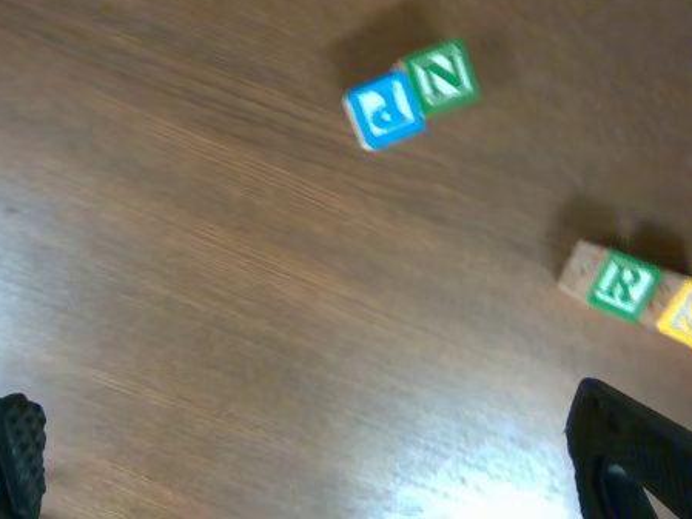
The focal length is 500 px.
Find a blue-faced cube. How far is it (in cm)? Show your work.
Pixel: (379, 102)
Edges: (354, 124), (415, 98)
Size in the image = sqrt((415 - 354)^2 + (124 - 98)^2) = 66 px
Physical size ≈ 3.3 cm
Distance = focal length * physical size / size in the image = 500 * 3.3 / 66 = 25.0 cm
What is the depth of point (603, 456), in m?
0.082
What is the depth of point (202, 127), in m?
0.285
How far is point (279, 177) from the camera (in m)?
0.288
